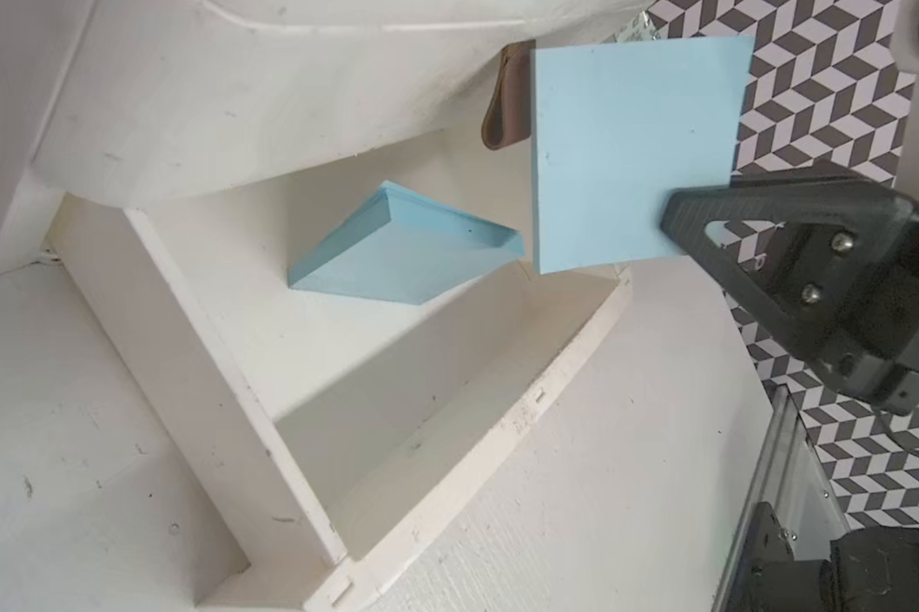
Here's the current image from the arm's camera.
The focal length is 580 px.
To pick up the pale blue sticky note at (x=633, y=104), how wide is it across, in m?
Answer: I'd say 0.078 m.
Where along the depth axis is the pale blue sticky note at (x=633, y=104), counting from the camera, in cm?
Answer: The depth is 21.8 cm.
